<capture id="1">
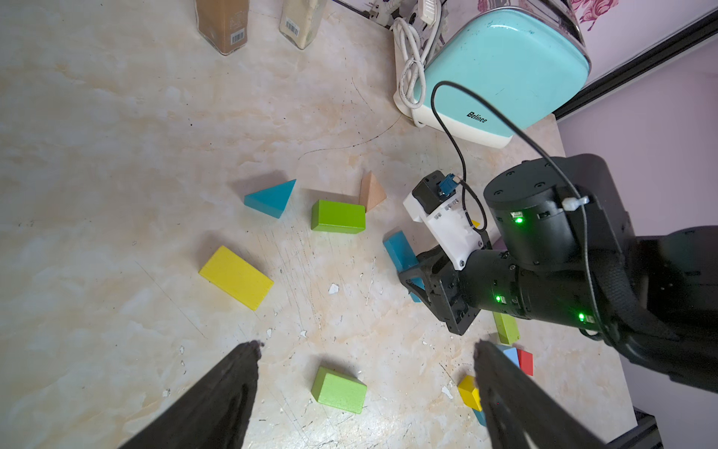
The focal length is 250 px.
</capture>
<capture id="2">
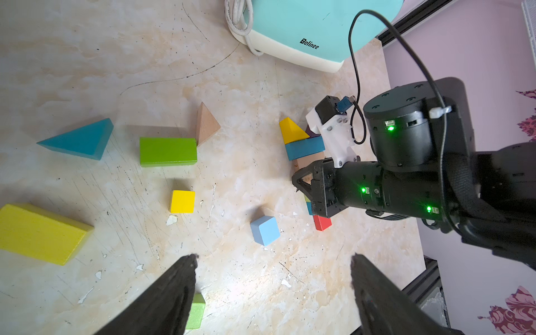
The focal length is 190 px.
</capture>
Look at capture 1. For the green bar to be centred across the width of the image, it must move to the left.
